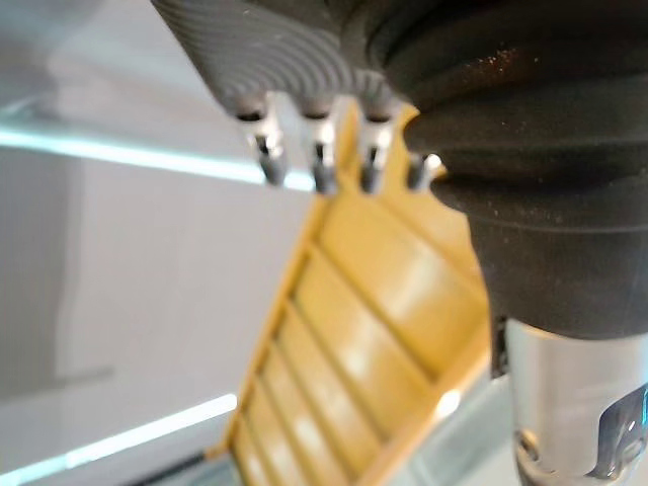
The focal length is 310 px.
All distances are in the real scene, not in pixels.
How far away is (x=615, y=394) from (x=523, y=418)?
0.077 feet

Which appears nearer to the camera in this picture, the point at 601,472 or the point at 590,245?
the point at 590,245

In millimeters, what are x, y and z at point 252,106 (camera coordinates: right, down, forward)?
(-30, -53, 110)

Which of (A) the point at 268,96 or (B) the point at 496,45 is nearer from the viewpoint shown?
(B) the point at 496,45

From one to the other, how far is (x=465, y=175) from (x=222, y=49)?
72mm

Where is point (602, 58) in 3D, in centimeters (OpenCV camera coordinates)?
(3.8, -2.8, 4.3)

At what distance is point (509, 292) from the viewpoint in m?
0.066

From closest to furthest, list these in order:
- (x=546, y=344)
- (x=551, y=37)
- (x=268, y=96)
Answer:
1. (x=551, y=37)
2. (x=546, y=344)
3. (x=268, y=96)

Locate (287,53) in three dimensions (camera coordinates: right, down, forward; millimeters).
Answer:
(-13, -54, 83)

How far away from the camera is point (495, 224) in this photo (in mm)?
61

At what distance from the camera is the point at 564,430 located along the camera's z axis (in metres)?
0.073

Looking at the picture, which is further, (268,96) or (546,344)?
(268,96)

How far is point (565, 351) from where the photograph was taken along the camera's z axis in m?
0.064

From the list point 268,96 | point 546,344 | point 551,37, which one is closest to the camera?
point 551,37

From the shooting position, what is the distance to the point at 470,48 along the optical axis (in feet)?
0.172

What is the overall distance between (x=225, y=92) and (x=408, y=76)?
6.5 centimetres

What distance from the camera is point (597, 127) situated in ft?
0.146

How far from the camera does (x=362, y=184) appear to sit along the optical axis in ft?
0.562

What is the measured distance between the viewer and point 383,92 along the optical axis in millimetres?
100

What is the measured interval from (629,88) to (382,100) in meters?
0.072

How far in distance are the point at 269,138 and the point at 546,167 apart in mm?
120

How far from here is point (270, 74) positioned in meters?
0.091

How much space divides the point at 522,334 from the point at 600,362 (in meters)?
0.014
